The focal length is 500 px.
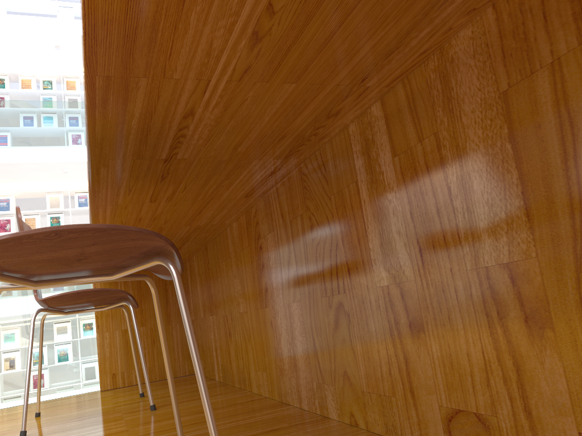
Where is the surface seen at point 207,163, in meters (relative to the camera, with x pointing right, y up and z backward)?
(-0.17, 0.11, -1.03)

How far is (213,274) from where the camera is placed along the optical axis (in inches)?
79.6

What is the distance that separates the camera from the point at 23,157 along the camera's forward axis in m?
6.96

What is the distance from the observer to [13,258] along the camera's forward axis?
27.6 inches

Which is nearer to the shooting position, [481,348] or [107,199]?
[481,348]

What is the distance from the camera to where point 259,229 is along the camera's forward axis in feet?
4.77

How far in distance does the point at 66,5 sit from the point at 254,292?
30.3 feet

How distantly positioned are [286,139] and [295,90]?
0.21 m

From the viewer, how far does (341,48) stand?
0.65 metres

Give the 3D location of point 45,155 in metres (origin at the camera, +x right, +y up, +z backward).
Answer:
(-3.44, 0.87, -7.06)

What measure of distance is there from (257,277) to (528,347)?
99 centimetres

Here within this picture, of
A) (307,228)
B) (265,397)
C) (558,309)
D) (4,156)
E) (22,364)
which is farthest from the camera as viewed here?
(4,156)

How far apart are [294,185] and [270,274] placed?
311 millimetres

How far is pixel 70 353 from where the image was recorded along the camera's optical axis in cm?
237

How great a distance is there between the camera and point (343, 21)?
586 millimetres

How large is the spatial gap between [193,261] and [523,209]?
1980 millimetres

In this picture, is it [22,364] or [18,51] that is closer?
[22,364]

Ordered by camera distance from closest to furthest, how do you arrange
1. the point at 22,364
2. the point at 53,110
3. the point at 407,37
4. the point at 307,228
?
1. the point at 407,37
2. the point at 307,228
3. the point at 22,364
4. the point at 53,110

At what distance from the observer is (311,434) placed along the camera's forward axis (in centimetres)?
98

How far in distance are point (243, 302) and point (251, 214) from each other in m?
0.32

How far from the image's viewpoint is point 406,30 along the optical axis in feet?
2.05

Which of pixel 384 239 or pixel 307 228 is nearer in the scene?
pixel 384 239

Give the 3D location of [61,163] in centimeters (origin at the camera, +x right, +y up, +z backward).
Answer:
(-326, 78, -715)
